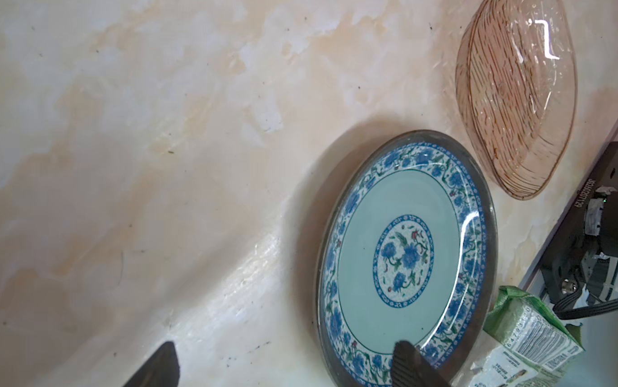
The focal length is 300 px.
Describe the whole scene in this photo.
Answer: An oval-looking dish with a blue floral border and a floral medallion sits on a cream, marbled surface. A clear dish lies at the upper right, with a green and white package and some dark equipment with cables near the right edge. Two dark gripper tips show along the bottom.
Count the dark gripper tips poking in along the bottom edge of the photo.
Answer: There are two.
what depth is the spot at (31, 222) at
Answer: About 9.7 cm from the camera.
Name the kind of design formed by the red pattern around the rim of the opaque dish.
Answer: It's a floral design, but blue, not red.
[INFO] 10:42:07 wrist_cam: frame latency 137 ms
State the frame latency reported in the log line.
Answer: 137 ms
